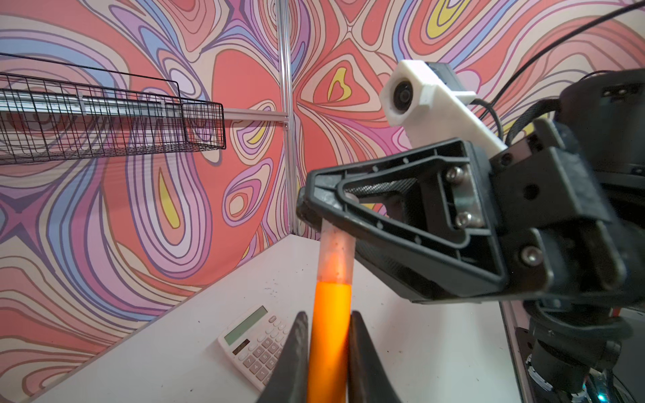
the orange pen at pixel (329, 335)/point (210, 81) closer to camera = orange pen at pixel (329, 335)
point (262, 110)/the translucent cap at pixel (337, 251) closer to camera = translucent cap at pixel (337, 251)
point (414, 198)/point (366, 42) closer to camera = point (414, 198)
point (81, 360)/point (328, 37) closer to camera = point (81, 360)
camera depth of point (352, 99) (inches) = 29.8
